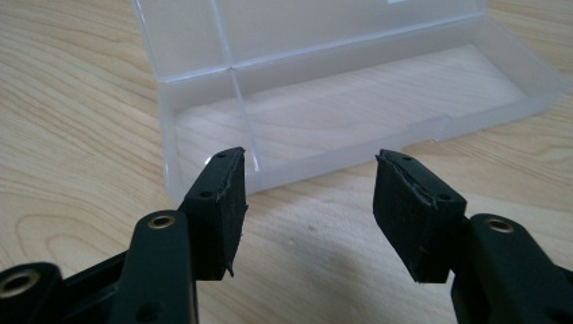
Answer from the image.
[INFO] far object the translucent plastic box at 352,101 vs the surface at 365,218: translucent plastic box at 352,101
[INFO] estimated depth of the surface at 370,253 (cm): 12.9
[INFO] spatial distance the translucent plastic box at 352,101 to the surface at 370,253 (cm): 9.0
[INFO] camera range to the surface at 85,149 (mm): 165
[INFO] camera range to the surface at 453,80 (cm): 18.4
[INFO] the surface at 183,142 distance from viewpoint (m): 0.165
